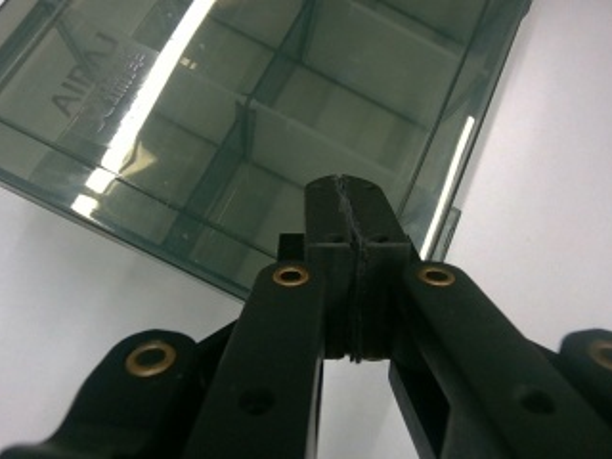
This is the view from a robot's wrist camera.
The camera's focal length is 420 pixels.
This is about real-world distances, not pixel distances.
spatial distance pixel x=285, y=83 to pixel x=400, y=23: 6.0 cm
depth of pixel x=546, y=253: 17.0 cm
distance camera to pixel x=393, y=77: 15.4 cm
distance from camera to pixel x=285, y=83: 16.8 cm
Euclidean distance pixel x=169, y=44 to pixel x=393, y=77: 8.9 cm
